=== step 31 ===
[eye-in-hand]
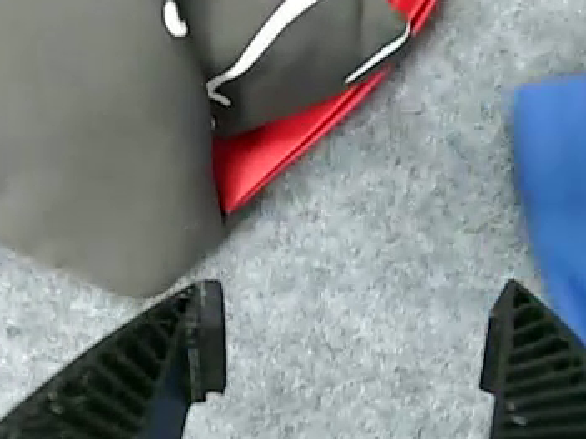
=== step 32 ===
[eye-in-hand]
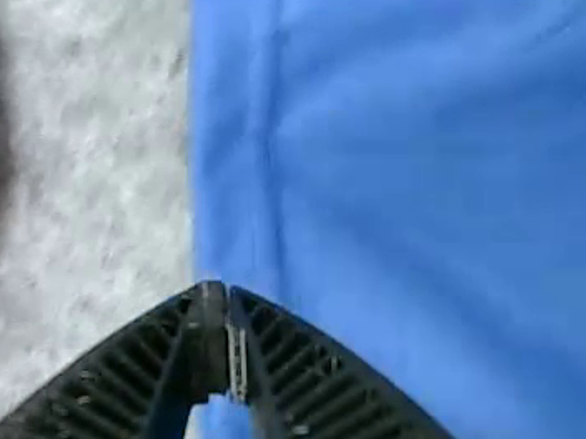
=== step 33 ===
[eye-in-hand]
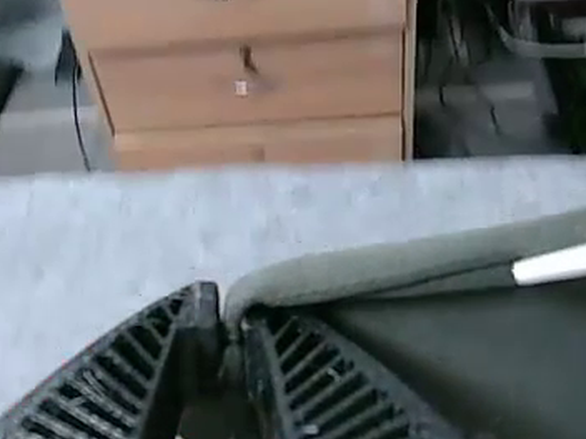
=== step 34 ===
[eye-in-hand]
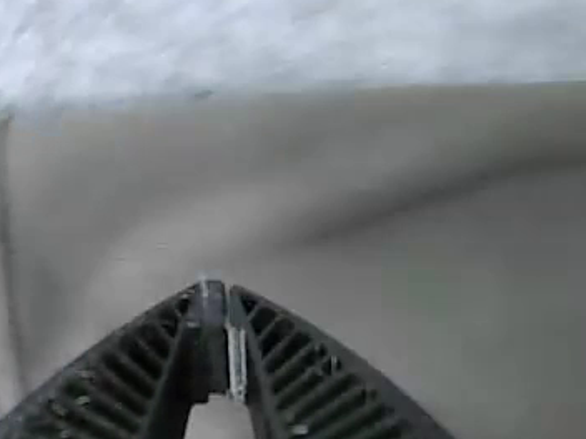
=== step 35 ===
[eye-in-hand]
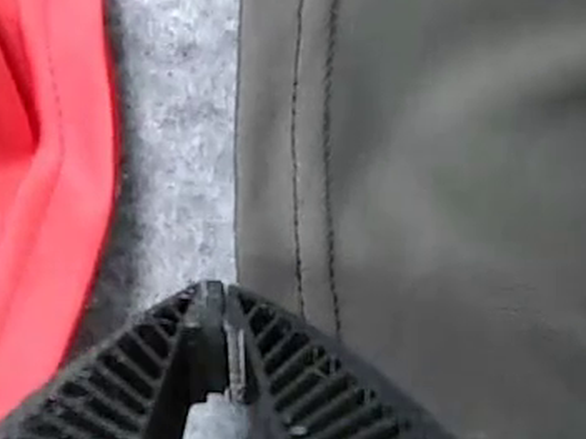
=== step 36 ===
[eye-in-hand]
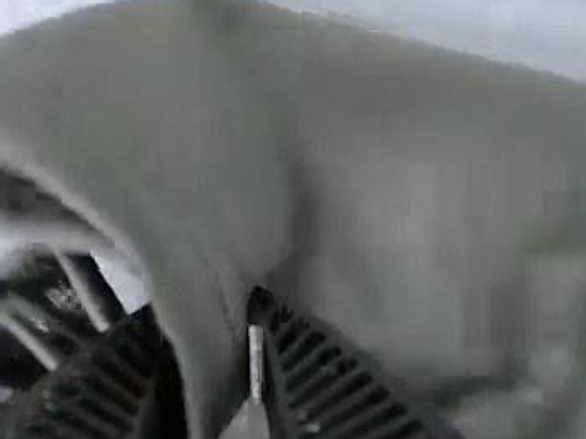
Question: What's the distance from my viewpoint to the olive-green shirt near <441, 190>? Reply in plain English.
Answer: 0.218 m or so.

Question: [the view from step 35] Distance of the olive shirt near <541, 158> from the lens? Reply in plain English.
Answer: It's 0.149 m away.

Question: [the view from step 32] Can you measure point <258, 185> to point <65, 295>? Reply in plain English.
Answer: Estimated: 0.051 m.

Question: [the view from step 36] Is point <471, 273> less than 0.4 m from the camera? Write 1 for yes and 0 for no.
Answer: 1

